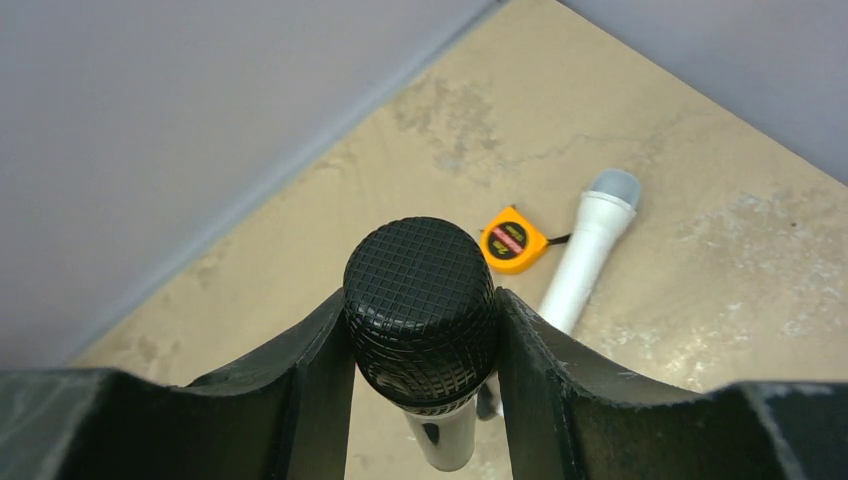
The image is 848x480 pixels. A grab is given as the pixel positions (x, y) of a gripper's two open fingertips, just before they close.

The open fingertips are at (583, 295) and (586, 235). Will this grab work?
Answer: No

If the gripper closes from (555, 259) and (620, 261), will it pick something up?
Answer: Yes

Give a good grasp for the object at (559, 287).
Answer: [[562, 237], [620, 263]]

